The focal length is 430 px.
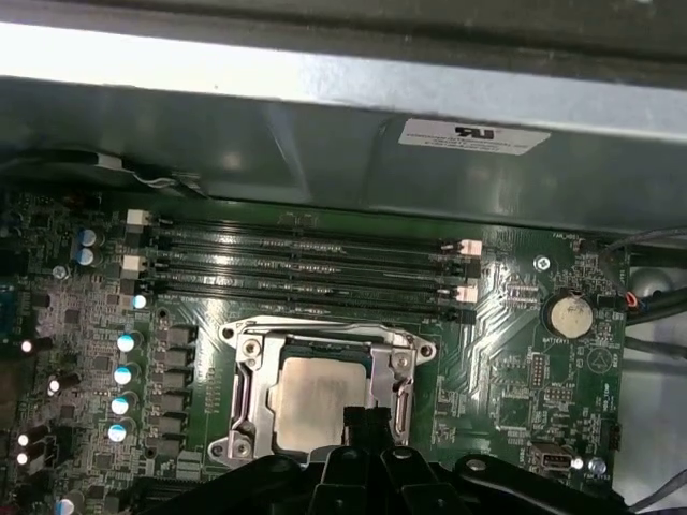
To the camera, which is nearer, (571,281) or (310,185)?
(310,185)

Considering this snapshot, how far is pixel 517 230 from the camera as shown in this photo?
20.3 cm

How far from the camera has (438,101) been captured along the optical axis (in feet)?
0.178

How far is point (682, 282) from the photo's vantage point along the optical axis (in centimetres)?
21.9

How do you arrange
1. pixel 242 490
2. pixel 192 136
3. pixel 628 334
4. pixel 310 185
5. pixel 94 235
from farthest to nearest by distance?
pixel 628 334
pixel 94 235
pixel 310 185
pixel 192 136
pixel 242 490

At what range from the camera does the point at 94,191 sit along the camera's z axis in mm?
202

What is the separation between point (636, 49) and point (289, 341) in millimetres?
169

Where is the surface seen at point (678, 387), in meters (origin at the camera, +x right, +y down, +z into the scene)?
(0.175, 0.065, 0.218)

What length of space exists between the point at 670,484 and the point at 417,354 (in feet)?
0.348

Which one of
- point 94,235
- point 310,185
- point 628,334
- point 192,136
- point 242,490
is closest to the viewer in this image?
point 242,490

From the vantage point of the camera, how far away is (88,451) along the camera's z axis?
19.9cm

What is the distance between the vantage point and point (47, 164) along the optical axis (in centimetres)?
15.4

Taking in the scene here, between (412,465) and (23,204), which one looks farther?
(23,204)

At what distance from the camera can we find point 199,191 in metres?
0.202

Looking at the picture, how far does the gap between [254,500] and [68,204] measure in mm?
172

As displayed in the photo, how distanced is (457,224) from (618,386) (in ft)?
0.367

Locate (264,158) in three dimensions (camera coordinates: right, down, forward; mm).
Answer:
(-24, -33, 135)

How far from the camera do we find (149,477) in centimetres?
19.9

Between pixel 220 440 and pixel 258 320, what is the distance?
0.059m

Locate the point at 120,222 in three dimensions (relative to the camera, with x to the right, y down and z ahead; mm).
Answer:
(-105, -19, 202)

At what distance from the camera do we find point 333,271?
0.201 m

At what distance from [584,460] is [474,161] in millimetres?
172

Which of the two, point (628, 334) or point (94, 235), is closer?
point (94, 235)
